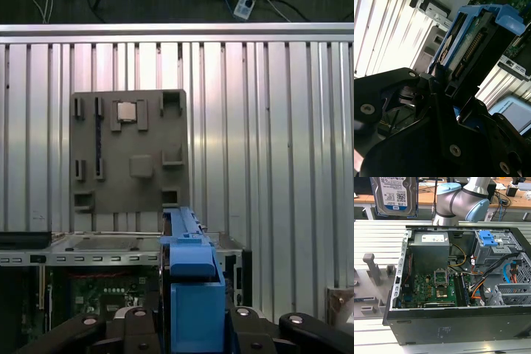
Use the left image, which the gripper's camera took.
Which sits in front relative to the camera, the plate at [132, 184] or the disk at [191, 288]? disk
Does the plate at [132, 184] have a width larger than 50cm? No
